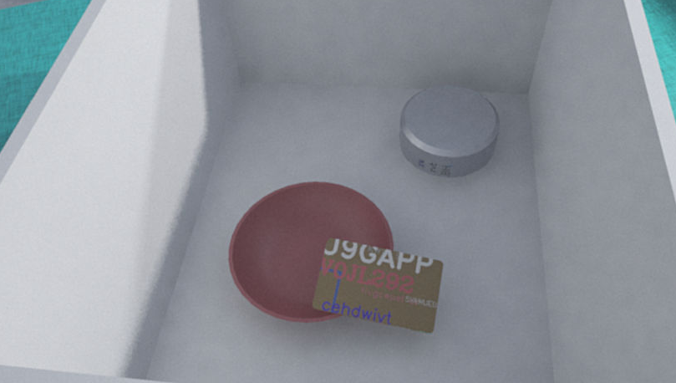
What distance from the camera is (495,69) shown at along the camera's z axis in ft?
1.885

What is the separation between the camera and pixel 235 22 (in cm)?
56.9

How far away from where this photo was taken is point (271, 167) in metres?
0.554

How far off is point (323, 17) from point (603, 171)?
0.984 feet

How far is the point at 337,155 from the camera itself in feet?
1.833

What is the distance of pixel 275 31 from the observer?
571 mm

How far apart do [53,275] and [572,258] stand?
1.001ft

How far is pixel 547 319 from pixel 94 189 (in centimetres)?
32.1

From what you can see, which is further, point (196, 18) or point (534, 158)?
point (534, 158)

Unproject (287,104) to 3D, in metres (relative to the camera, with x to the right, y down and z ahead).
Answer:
(-0.049, -0.085, 0.602)

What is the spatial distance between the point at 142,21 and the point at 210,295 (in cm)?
20.7

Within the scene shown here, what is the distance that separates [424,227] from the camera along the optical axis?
1.659ft

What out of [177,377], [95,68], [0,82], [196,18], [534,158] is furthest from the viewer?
[0,82]

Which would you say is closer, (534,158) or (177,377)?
(177,377)

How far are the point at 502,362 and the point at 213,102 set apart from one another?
32.1cm

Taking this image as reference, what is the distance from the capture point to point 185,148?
1.604 ft

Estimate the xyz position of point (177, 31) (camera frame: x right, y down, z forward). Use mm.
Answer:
(-118, -118, 457)

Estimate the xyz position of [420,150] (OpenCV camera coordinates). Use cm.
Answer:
(6.9, -3.5, 51.8)

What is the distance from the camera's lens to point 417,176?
0.539 metres

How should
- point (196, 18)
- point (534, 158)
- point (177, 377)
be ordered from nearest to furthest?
point (177, 377), point (196, 18), point (534, 158)

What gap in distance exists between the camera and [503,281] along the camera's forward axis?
1.548ft

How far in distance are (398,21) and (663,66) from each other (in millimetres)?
276

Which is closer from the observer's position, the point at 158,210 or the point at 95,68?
the point at 95,68
